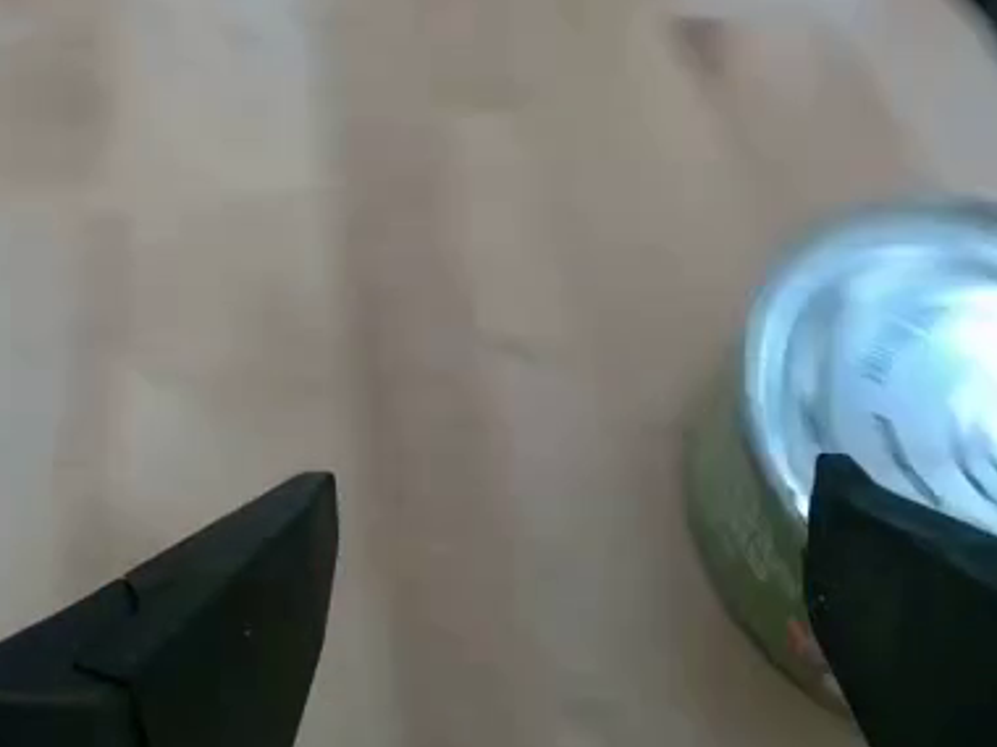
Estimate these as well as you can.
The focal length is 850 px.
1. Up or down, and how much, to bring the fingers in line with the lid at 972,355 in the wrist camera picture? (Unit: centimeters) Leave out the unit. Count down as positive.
-1.1
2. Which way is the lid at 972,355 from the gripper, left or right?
right
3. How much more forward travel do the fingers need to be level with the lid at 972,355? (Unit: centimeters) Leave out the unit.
2.3
